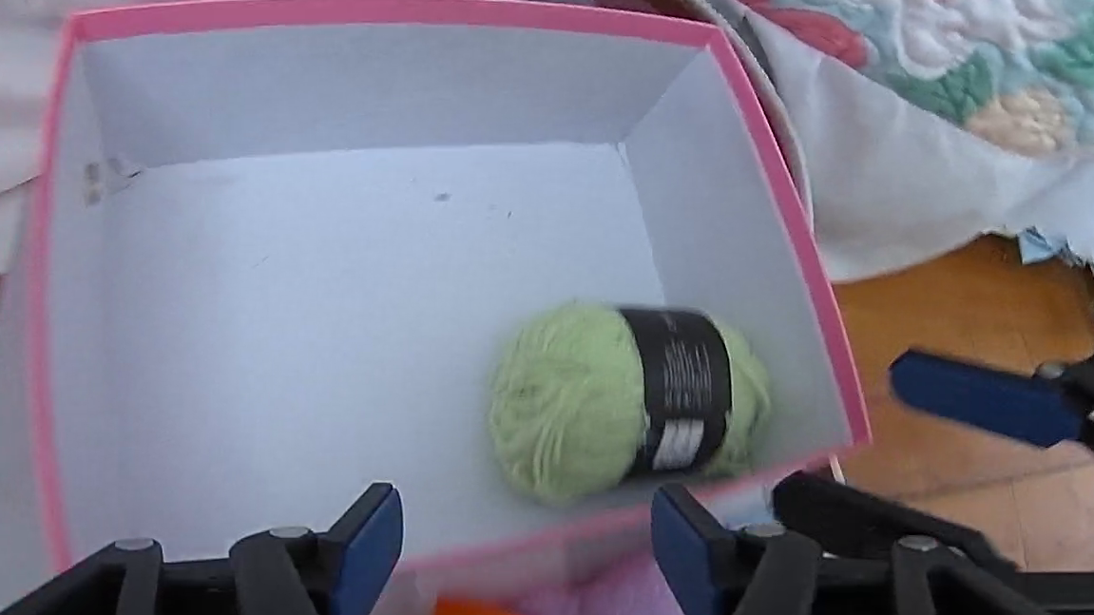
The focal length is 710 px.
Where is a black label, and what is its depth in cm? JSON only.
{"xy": [684, 358], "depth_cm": 28.2}
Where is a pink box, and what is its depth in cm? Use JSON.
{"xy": [304, 212], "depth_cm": 32.8}
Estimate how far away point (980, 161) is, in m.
0.329
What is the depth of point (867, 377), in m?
0.433
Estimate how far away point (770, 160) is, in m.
0.293
